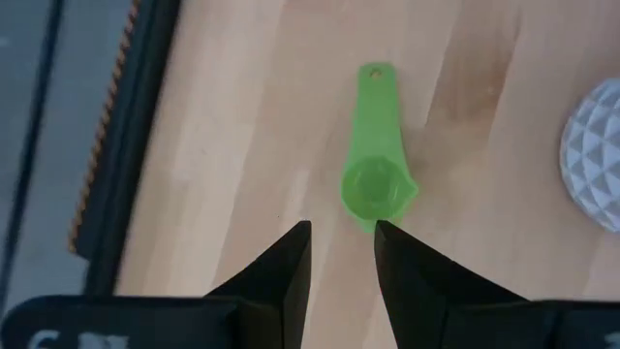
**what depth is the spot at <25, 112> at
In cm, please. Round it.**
About 147 centimeters.

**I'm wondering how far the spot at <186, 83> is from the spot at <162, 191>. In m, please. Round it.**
They're about 0.11 meters apart.

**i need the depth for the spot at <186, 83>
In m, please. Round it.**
The camera is 0.32 meters from the spot at <186, 83>.

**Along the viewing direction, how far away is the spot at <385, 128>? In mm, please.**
I'd estimate 253 millimeters.

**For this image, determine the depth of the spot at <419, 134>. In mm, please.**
It's about 260 millimeters away.

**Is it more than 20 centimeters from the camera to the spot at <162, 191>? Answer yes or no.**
Yes

